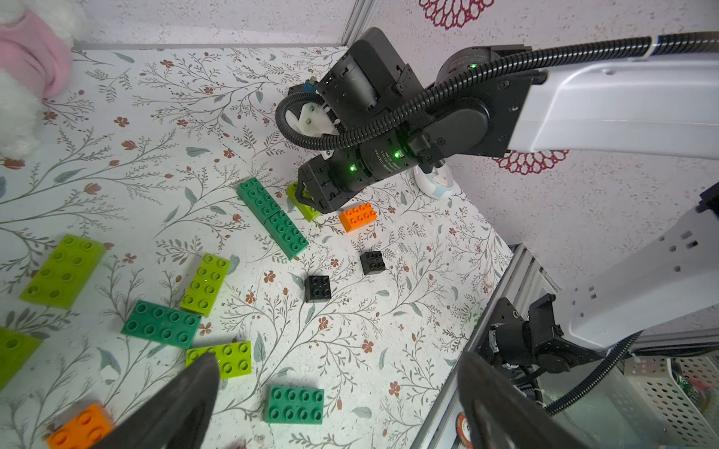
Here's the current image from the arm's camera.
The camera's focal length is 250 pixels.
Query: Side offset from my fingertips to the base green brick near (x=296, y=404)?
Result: left by 5 centimetres
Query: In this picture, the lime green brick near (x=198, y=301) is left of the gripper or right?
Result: left
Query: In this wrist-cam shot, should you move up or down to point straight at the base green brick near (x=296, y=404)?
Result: down
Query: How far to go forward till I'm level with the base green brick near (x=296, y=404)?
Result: approx. 10 centimetres
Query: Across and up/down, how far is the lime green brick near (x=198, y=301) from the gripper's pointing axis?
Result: left by 16 centimetres, then down by 12 centimetres
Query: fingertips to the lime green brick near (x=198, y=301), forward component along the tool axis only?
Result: approx. 15 centimetres
